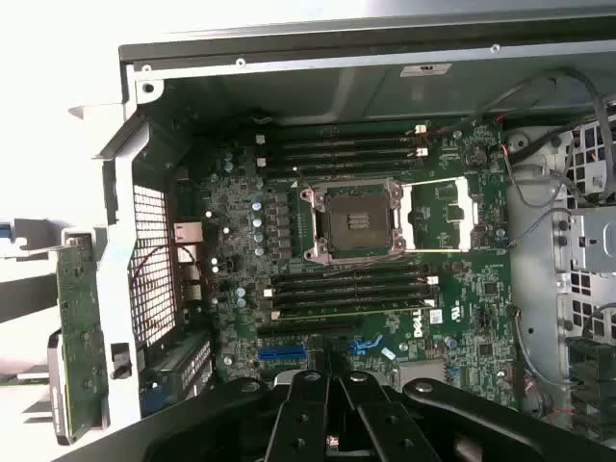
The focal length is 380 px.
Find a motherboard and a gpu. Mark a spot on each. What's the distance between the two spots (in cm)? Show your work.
Motherboard: pixel (443, 261), depth ≈ 35.7 cm
Gpu: pixel (80, 337), depth ≈ 30.6 cm
Difference in the image plane ≈ 31.9 cm
Depth difference = 35.7 - 30.6 = 5.1 cm
Straight-line distance = √(difference in the image plane² + depth difference²) = √(31.9² + 5.1²) = 32.3 cm
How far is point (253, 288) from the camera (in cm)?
35.2
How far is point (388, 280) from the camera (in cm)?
35.3
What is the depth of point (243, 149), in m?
0.350
